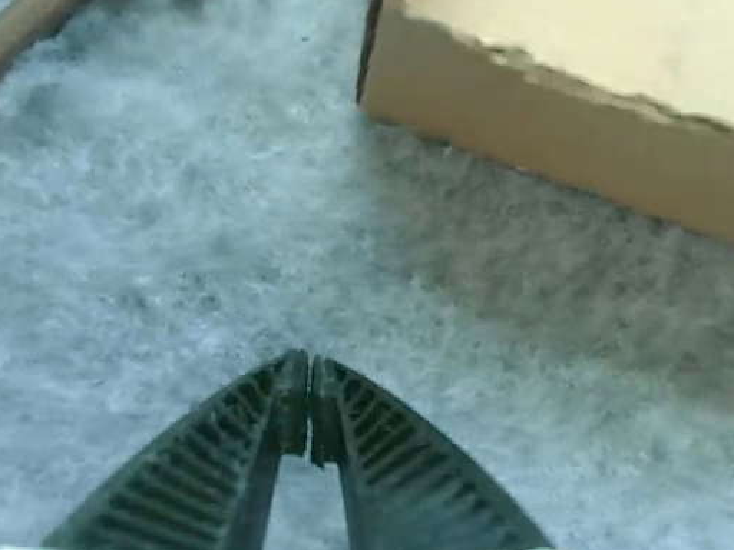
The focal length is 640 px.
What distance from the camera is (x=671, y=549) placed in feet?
0.466

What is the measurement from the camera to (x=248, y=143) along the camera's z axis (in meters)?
0.141

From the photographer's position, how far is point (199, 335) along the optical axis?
0.136m

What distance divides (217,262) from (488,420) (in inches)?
2.64

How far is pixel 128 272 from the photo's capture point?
13.6 centimetres

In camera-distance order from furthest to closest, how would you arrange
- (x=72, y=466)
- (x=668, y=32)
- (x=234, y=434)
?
(x=668, y=32), (x=72, y=466), (x=234, y=434)

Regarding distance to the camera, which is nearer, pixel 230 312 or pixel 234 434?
pixel 234 434

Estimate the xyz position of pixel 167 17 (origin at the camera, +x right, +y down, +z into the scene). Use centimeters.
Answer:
(-4.5, -5.8, 14.3)

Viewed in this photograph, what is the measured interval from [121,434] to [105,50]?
8.3 cm

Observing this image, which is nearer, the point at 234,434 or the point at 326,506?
the point at 234,434

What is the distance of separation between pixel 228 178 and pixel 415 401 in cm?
6.3

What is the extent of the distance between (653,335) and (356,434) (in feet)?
0.255

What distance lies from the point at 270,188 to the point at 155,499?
0.073 meters

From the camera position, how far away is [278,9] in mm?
146

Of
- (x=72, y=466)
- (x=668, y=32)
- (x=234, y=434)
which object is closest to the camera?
(x=234, y=434)

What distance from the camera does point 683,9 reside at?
0.155 meters

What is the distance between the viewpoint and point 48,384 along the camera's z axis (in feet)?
0.432

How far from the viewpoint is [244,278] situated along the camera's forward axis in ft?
0.453

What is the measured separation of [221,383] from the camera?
5.34 inches

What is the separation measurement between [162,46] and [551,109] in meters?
0.087

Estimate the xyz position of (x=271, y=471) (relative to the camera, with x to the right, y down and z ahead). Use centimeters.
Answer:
(-1.6, 3.3, 10.8)

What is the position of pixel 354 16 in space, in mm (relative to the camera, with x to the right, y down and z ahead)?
(-3, -60, 148)
